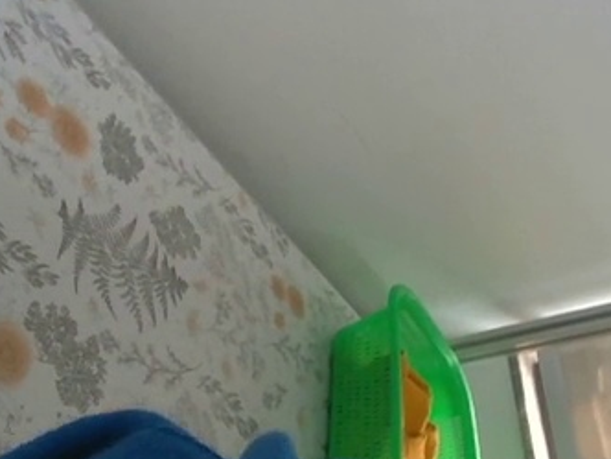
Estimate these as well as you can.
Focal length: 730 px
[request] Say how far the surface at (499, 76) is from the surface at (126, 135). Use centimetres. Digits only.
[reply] 35.2
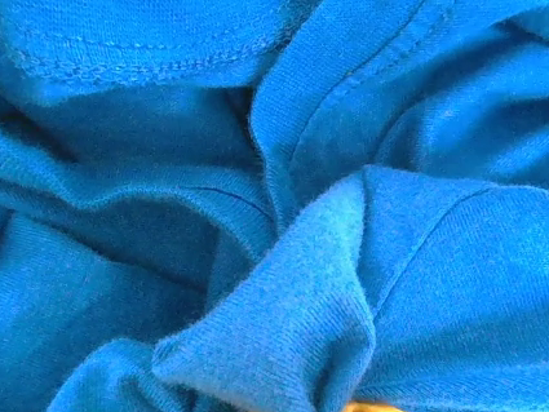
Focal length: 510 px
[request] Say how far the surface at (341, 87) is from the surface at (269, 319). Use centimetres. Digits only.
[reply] 4.9
